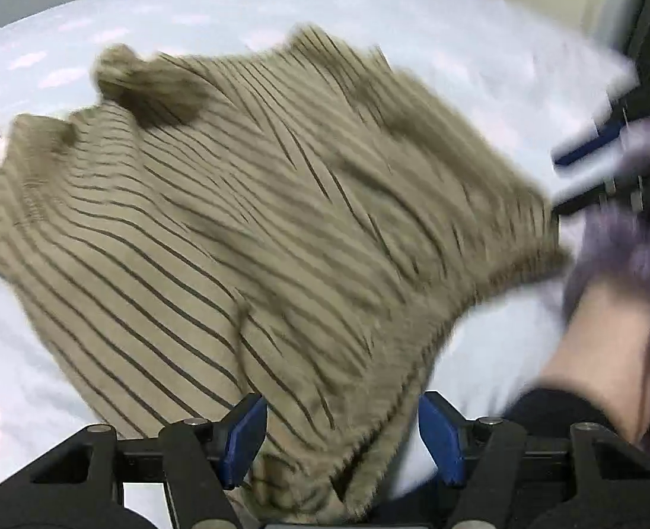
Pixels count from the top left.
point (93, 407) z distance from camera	0.187 metres
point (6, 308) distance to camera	0.231 metres
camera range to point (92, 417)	0.189 metres
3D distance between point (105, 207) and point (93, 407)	0.136 metres
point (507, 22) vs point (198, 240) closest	Point (198, 240)
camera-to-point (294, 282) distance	0.239 metres
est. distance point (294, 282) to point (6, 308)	0.194 metres
